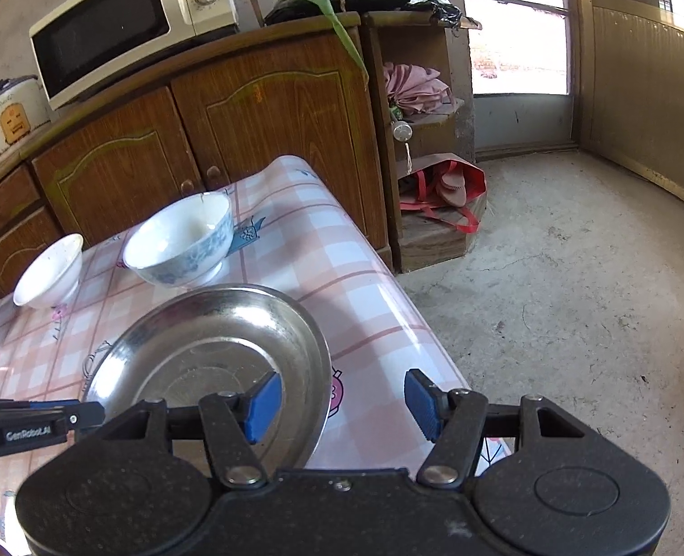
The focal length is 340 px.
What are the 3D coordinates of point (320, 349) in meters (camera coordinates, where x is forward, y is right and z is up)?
(0.205, -0.014, -0.044)

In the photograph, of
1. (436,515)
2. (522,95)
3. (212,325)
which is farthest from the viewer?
(522,95)

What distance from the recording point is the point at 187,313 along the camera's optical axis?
26.6 cm

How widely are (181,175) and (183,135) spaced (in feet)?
0.27

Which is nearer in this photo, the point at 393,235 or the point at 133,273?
the point at 133,273

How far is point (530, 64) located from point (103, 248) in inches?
75.14

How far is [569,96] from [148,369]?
2165 mm

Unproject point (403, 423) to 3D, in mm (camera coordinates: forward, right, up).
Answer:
(184, 37, -86)

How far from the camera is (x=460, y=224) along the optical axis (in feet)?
2.98

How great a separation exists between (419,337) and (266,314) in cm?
11.5

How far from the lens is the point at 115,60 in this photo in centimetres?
47.0

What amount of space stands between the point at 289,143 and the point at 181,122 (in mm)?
225

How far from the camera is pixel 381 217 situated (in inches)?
31.57

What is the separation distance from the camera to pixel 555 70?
1304mm

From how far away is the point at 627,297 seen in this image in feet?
2.34

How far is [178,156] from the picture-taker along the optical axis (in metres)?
0.58

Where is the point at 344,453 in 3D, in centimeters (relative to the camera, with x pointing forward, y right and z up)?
(17.8, 0.1, -10.3)

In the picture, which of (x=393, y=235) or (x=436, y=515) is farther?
(x=393, y=235)

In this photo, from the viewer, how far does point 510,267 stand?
2.945 feet

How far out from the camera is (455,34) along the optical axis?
94.6 centimetres

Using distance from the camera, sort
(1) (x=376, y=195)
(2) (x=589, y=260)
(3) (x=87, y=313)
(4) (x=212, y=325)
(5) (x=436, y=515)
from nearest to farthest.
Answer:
(5) (x=436, y=515) → (4) (x=212, y=325) → (3) (x=87, y=313) → (1) (x=376, y=195) → (2) (x=589, y=260)

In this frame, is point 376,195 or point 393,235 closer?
point 376,195

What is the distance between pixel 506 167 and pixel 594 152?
0.73 metres
